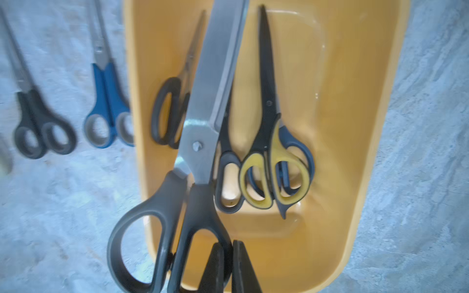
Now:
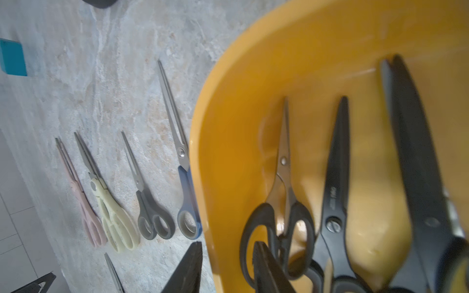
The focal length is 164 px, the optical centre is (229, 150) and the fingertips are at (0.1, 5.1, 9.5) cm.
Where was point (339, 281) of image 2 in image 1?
[224, 154]
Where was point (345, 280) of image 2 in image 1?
[227, 153]
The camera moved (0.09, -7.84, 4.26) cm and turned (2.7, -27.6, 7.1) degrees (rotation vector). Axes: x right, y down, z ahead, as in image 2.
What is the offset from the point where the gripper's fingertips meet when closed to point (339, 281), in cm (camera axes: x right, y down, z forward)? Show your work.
In image 1: (224, 154)
Lens distortion: small
Corrected for the turn = (224, 154) rotated by (-2.7, 27.6, -7.1) degrees = (310, 158)
Shift in y = 158 − 281 = -123 px
Pixels from centre = 158 − 150 = 8 px
Depth = (focal length × move down − pixels from centre × move ahead) / shift = (164 × (-7.84) − 8 × 4.26) / (-123) = (-1285.76 − 34.08) / (-123) = -1319.84 / (-123) = 10.7 cm
Right of the camera ≈ 7.2 cm
Down from the camera ≈ 8.0 cm
Offset = (right, down, depth) − fingertips = (7.2, 8.0, 10.7) − (0.1, 5.1, 9.5) = (7.1, 2.9, 1.2) cm
Between the fingers? no
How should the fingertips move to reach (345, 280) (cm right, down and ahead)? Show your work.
In image 1: (227, 153)
Lens distortion: small
Corrected for the turn = (227, 153) rotated by (-2.7, 27.6, -7.1) degrees = (313, 157)
Shift in y = 157 − 280 = -123 px
Pixels from centre = 157 − 150 = 7 px
Depth = (focal length × move down − pixels from centre × move ahead) / shift = (164 × (-7.84) − 7 × 4.26) / (-123) = (-1285.76 − 29.82) / (-123) = -1315.58 / (-123) = 10.7 cm
Right of the camera ≈ 7.6 cm
Down from the camera ≈ 7.9 cm
Offset = (right, down, depth) − fingertips = (7.6, 7.9, 10.7) − (0.1, 5.1, 9.5) = (7.5, 2.8, 1.2) cm
Between the fingers? no
